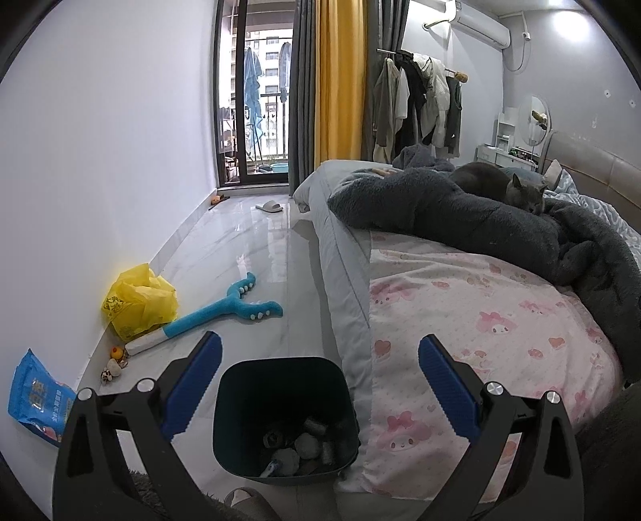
Seen from the camera, which is farther off, the dark bin at (285, 417) or the spot at pixel (454, 96)? Tell me briefly.
=> The spot at pixel (454, 96), I'd say.
Give me the range from the camera to the bed at (461, 321). (Unit: millimetres) Tell me briefly.
=> The camera is 273mm from the bed at (461, 321).
At what distance from the camera does the spot at pixel (394, 399) appear in millimetres? Tell me briefly.
=> Maybe 245mm.
Depth-wise, how much farther is the spot at pixel (349, 146) than the spot at pixel (418, 336) in millimetres? Tell me briefly.
=> The spot at pixel (349, 146) is 1597mm farther back.
Is the spot at pixel (154, 244) set back farther from the camera than the spot at pixel (506, 121)? True or false?
=> false
Find the depth of the spot at pixel (144, 322). (Unit: millimetres) Tell me briefly.
=> It's 717mm away.
